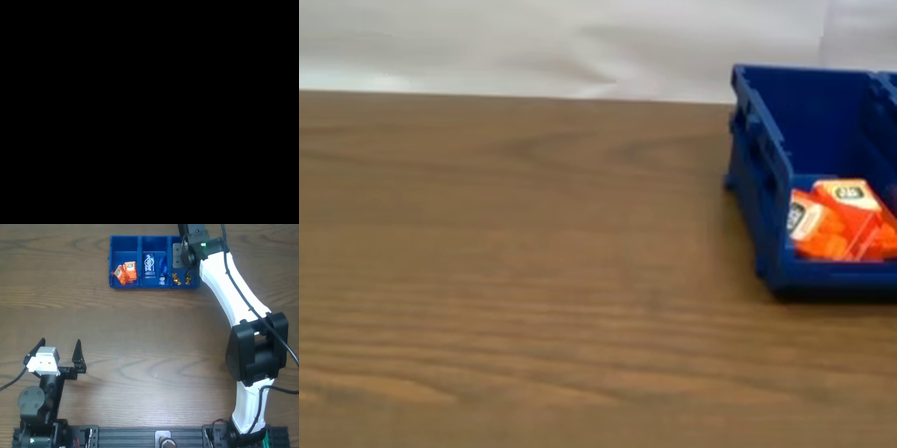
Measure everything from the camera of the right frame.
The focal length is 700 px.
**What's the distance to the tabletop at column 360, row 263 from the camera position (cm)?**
39.3 cm

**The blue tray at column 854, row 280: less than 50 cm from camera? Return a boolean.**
True

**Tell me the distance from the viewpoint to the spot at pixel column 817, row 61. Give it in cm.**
58.0 cm

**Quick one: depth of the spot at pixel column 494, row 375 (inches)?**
12.9 in

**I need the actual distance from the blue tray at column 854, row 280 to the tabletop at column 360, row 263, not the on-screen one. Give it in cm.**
26.9 cm

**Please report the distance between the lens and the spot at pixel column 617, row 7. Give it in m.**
0.553 m

